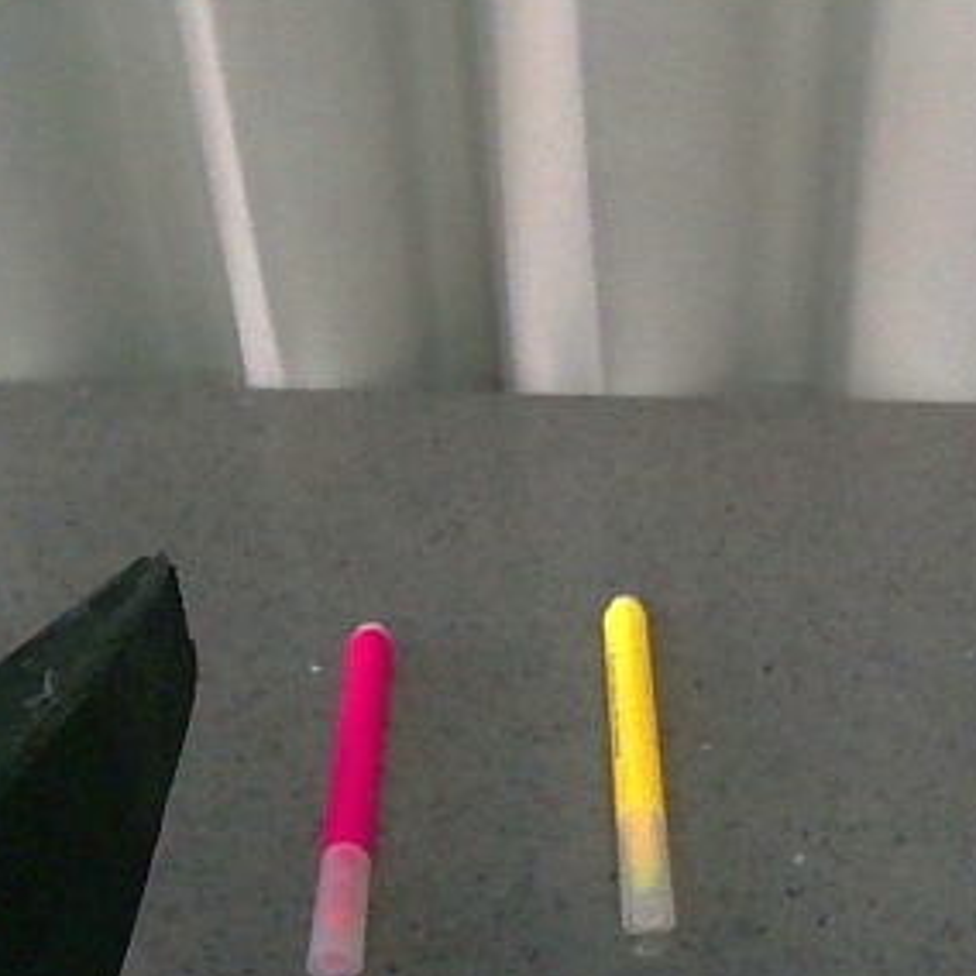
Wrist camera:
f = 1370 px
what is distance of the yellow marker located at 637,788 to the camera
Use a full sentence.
The camera depth at the yellow marker located at 637,788 is 43.6 cm.

